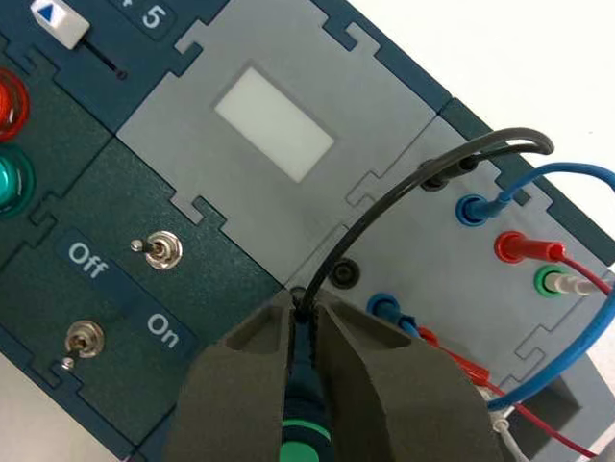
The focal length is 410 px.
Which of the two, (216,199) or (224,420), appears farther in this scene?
(216,199)

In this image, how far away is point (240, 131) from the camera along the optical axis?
0.580ft

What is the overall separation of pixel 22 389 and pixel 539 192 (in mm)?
327

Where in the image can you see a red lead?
(536, 250)

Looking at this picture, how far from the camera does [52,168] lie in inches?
6.83

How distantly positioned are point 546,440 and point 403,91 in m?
0.165

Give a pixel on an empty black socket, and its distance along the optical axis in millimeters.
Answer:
(345, 275), 179 millimeters

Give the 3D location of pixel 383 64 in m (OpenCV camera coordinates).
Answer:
(0.032, -0.072, 0.178)

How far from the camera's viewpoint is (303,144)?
0.178m

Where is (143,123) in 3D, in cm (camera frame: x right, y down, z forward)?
(-7.2, -4.7, 17.5)

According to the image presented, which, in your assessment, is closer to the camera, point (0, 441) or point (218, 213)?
point (218, 213)

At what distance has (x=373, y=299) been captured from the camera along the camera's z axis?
180 millimetres

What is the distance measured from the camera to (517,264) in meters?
0.183

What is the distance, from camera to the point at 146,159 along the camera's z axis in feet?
0.575

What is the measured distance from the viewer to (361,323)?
4.10 inches

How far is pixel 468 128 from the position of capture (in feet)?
0.591

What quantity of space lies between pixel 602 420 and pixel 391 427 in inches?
6.72

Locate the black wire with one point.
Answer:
[393,196]

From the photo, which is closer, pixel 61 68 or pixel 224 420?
pixel 224 420

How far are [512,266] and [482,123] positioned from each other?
2.48 inches
